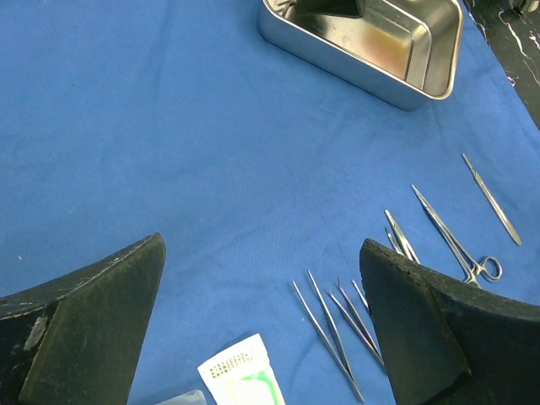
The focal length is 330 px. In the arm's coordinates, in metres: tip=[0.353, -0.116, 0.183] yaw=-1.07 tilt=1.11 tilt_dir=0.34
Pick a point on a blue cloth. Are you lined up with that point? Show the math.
Blue cloth: pixel (153, 116)
Going straight down, the gripper lands at: (205, 261)
Gap right in the picture ~ -0.055 m
Gap up in the picture ~ 0.134 m
Picture right, in the arm's axes = (cos(yaw), sin(yaw)) = (cos(-1.07), sin(-1.07)) = (0.480, -0.877)
Picture up, in the arm's axes = (-sin(yaw), cos(yaw)) = (0.877, 0.480)
Move = gap right * picture right + gap up * picture up = -0.055 * (0.480, -0.877) + 0.134 * (0.877, 0.480) = (0.091, 0.113) m
Target = tip + move = (0.353, -0.116) + (0.091, 0.113) = (0.444, -0.003) m
Length of the move = sqrt(0.091**2 + 0.113**2) = 0.145 m
Lined up (within 0.02 m)? 0.145 >= 0.02, so no
